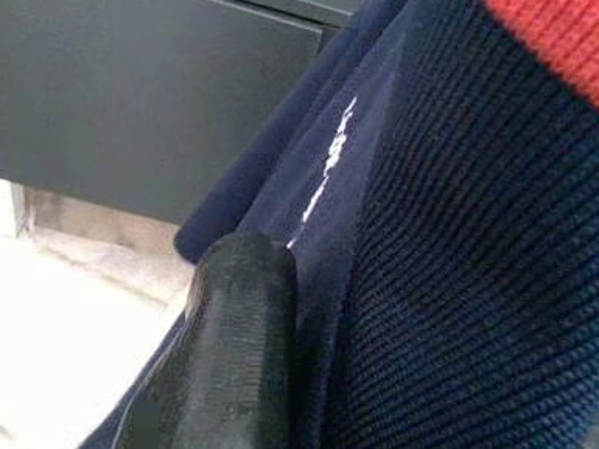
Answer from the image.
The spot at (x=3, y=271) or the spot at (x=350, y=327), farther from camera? spot at (x=3, y=271)
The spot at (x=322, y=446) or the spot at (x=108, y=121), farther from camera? spot at (x=108, y=121)
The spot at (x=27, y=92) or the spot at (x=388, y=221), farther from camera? spot at (x=27, y=92)
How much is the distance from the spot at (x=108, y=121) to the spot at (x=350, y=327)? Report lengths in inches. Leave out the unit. 25.9
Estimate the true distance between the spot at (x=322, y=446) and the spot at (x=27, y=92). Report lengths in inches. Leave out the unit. 26.9
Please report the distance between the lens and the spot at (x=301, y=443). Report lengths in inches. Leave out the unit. 2.6
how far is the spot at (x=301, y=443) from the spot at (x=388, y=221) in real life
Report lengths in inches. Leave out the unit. 1.0
